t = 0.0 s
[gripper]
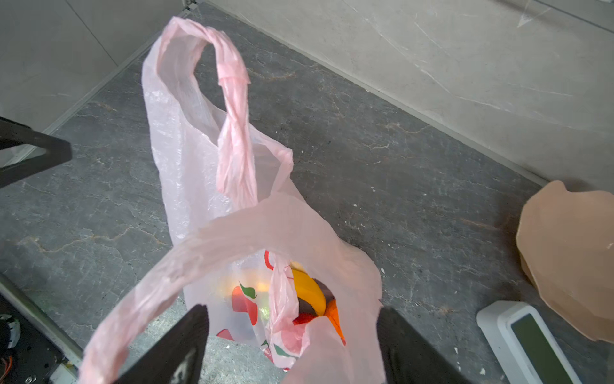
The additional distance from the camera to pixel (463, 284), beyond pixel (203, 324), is 12.2in.
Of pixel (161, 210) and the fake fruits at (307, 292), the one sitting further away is pixel (161, 210).
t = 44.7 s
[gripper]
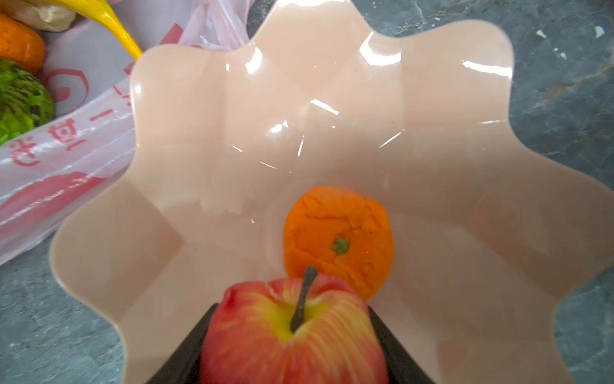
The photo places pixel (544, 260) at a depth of 4.2in.
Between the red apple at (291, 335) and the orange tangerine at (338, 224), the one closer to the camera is the red apple.
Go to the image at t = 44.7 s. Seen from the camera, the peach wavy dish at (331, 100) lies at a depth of 5.8in.
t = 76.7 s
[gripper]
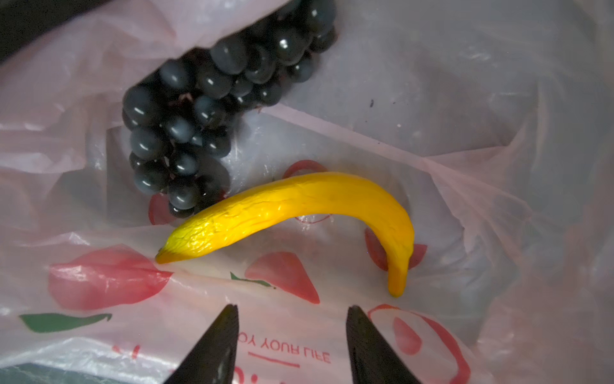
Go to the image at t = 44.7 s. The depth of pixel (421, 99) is 5.3in.
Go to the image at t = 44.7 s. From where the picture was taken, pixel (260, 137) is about 6.1in away.
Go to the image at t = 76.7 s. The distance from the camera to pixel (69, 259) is 4.6in.
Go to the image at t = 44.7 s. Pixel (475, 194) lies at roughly 5.1in from the camera.
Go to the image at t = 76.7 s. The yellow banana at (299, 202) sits 5.5in from the camera.
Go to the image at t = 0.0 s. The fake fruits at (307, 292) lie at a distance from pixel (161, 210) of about 12.3in.
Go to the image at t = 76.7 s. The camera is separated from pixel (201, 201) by 6.0in.
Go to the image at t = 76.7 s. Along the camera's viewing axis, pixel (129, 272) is 4.8in out.
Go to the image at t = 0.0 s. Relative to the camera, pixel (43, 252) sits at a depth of 15.2in.
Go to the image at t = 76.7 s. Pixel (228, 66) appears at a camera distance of 4.0in.
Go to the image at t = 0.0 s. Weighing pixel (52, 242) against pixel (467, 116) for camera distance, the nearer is pixel (52, 242).
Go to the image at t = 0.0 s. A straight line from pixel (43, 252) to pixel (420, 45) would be 31.2in long.
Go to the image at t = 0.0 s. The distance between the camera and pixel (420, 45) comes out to 16.7in.
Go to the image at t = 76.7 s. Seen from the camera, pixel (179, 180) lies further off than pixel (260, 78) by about 0.9in.
